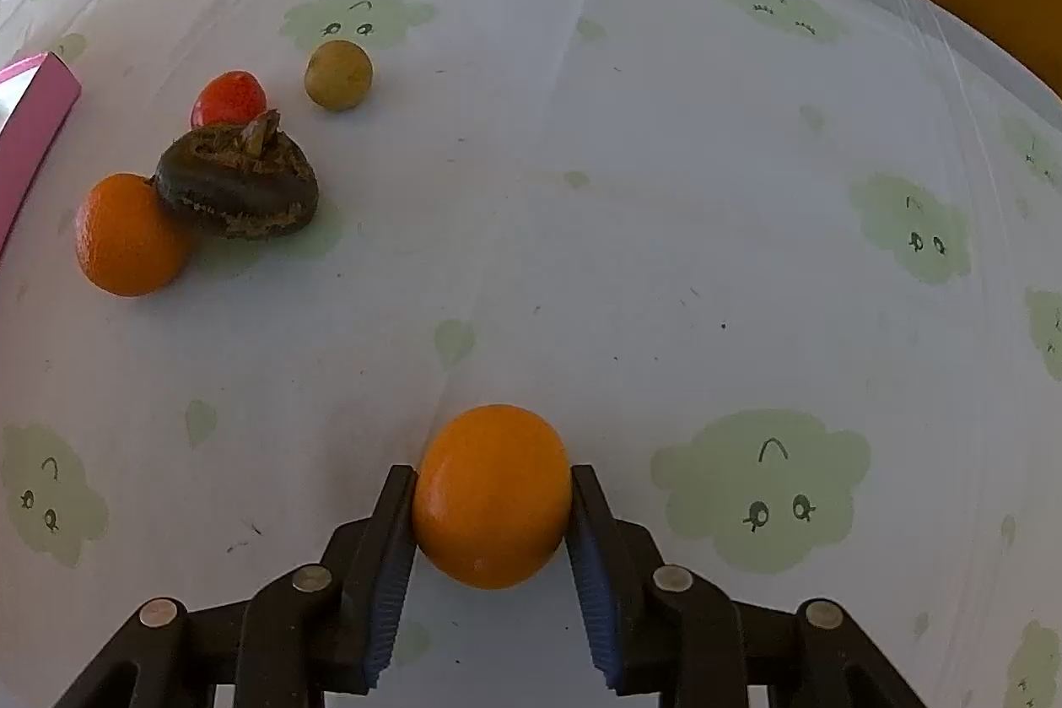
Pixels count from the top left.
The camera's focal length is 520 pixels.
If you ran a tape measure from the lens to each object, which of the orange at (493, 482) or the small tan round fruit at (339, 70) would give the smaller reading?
the orange
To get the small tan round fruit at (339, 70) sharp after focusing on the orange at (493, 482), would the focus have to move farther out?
yes
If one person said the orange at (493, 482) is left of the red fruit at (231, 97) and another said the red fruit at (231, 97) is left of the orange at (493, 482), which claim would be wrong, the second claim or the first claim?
the first claim
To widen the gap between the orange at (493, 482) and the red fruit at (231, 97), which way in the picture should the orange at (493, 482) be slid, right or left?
right
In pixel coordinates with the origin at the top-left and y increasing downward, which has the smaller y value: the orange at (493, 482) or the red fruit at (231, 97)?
the red fruit
